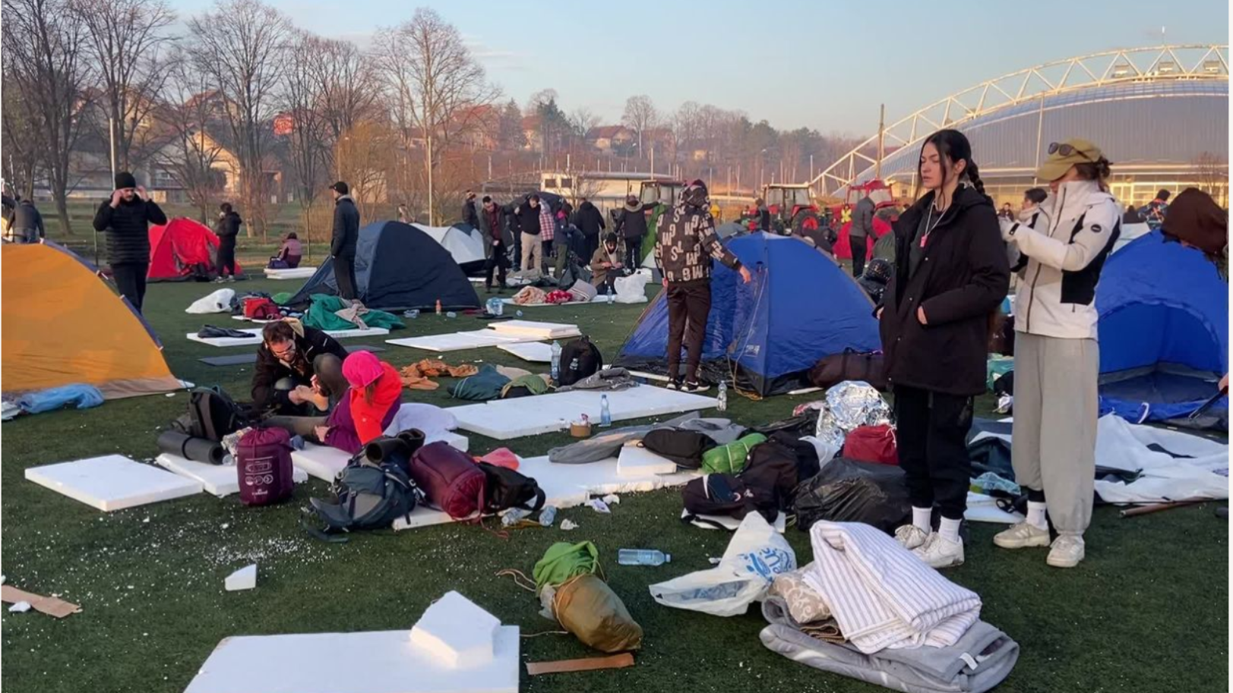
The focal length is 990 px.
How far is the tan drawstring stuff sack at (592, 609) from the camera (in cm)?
359.0
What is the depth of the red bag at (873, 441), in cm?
545.3
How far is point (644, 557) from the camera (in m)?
4.512
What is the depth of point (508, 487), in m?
5.047
